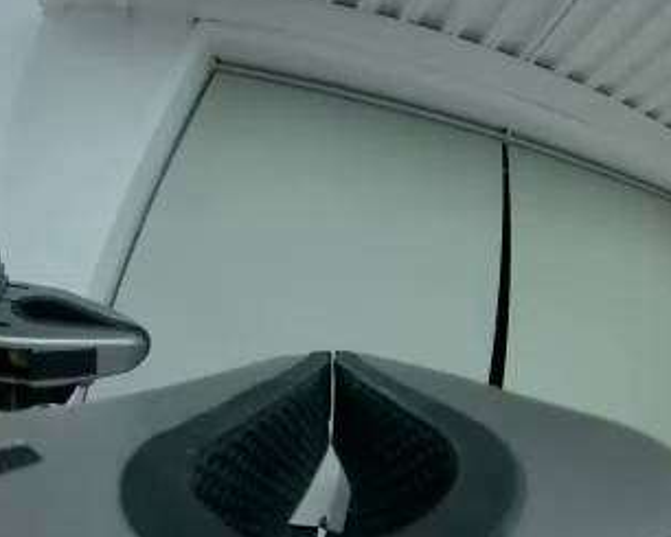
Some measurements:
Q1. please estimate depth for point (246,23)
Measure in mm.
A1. About 1454 millimetres.

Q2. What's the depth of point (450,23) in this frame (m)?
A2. About 1.437 metres.

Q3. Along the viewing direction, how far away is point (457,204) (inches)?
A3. About 66.7 inches.

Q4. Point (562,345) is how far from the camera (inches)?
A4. About 64.1 inches.

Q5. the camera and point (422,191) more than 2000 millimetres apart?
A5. No.

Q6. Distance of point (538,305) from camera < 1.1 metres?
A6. No.

